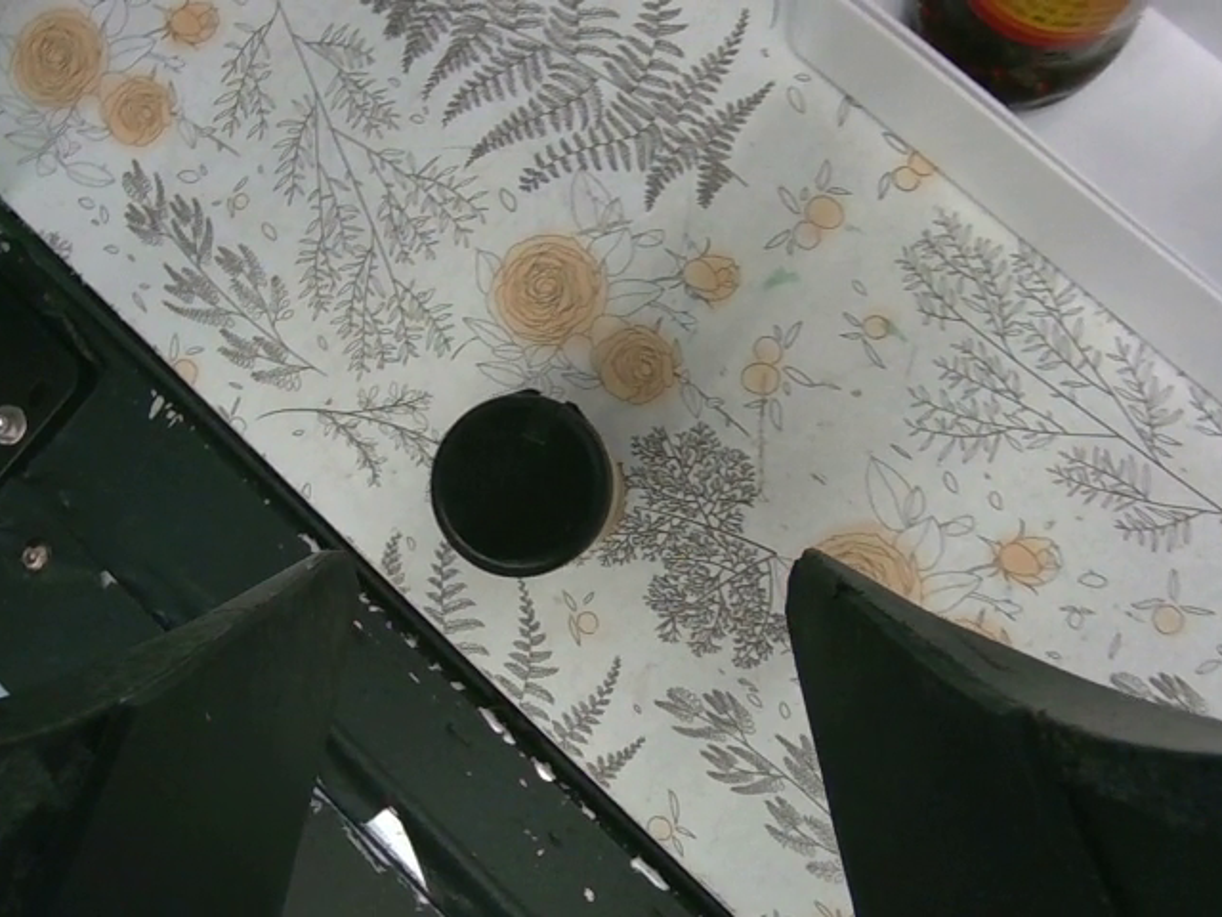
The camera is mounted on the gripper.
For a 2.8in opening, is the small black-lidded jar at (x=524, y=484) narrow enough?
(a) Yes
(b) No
a

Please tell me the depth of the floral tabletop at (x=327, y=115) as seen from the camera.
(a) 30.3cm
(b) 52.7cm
a

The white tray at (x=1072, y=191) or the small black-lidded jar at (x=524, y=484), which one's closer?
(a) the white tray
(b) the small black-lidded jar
b

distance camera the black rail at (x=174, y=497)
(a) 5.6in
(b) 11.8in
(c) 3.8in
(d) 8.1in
b

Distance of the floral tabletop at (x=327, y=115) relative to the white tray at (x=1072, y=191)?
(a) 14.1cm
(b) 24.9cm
b

